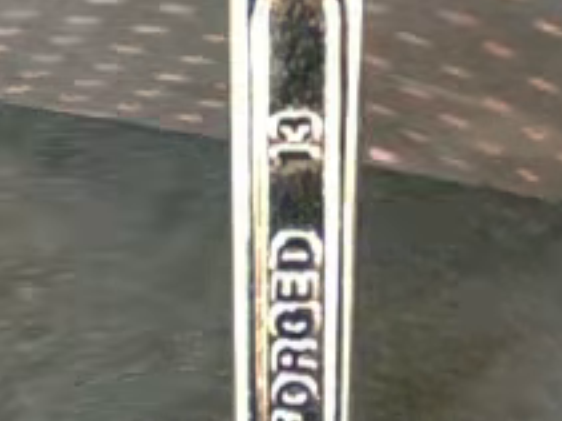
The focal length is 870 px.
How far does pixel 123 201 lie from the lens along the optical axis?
1.172 ft

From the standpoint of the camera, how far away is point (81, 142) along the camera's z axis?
1.219 feet

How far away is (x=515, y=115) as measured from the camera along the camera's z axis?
0.28 metres

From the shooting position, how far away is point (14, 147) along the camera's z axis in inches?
14.87

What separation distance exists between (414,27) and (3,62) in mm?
182

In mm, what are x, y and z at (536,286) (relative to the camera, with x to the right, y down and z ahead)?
(92, 27, 311)

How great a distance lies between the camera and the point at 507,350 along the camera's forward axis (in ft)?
1.00

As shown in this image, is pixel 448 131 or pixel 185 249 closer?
pixel 448 131

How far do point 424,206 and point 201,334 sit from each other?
98 mm

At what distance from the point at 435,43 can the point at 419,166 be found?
0.243 ft

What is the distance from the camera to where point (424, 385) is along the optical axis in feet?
1.01

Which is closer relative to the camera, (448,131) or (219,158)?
(448,131)

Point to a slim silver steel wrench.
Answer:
[294, 134]

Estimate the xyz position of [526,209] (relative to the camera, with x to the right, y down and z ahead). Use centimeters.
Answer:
(9.1, -0.1, 32.2)

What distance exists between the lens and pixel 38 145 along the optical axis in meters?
0.38

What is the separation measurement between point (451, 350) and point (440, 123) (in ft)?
0.26

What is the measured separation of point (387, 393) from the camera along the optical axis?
309mm
